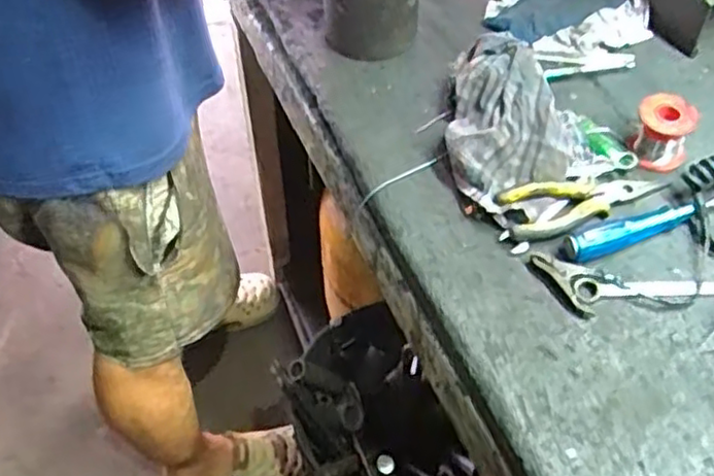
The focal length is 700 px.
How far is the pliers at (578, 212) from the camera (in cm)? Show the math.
Edges: (506, 206), (668, 183)
Real span parallel to the image plane ≈ 14.8 cm
Span in the image = sqrt((668 - 506)^2 + (206 - 183)^2) = 164 px
Distance from the camera = focal length * real span / span in the image = 700 * 14.8 / 164 = 63.2 cm
